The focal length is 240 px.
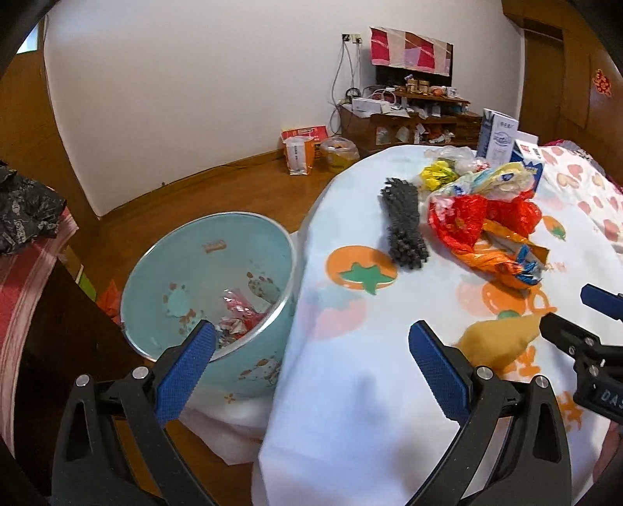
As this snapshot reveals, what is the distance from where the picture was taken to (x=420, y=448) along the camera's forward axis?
0.10 metres

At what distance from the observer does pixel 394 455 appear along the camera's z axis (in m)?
0.11

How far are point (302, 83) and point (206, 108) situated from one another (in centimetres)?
77.1

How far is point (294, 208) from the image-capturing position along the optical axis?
1.41 metres

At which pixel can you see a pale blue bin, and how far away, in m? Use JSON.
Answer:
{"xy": [210, 280], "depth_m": 0.371}

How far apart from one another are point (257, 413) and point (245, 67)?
1.98m

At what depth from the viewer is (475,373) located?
0.06 m

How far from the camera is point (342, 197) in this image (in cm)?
29.8

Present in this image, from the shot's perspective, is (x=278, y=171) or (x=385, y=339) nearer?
(x=385, y=339)

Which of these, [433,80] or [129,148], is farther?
[433,80]

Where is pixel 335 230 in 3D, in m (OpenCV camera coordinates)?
(0.024, -0.027, 0.251)

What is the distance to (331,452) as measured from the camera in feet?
0.41

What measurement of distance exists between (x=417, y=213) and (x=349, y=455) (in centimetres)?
22.5

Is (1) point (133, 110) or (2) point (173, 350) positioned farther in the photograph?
(1) point (133, 110)

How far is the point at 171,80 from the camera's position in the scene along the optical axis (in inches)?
46.33

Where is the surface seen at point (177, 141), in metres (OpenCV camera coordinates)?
(-1.072, -0.914, 1.534)

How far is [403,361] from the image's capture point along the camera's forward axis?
0.488 ft

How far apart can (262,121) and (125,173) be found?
1.26m
